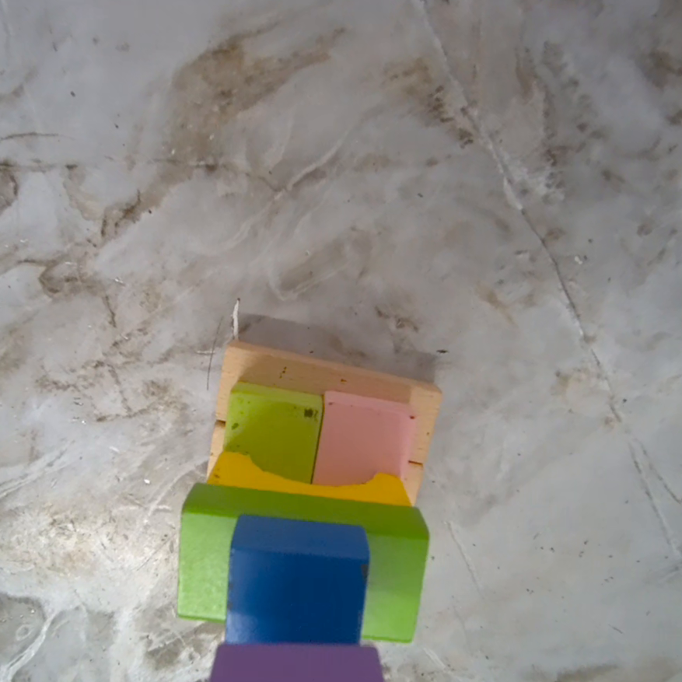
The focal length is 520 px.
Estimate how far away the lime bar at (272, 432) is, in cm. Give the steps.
Actual size ≈ 2.9 cm
Endpoints: (227, 425), (318, 439)
Apparent size = sqrt((318 - 227)^2 + (439 - 425)^2) = 92 px
Distance from the camera = focal length * actual size / apparent size = 520 * 2.9 / 92 = 16.4 cm
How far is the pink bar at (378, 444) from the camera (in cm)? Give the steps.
Actual size ≈ 2.9 cm
Endpoints: (320, 437), (411, 449)
Apparent size = sqrt((411 - 320)^2 + (449 - 437)^2) = 92 px
Distance from the camera = focal length * actual size / apparent size = 520 * 2.9 / 92 = 16.4 cm
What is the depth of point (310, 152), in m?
0.173
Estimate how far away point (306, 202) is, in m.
0.176
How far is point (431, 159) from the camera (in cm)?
17.2
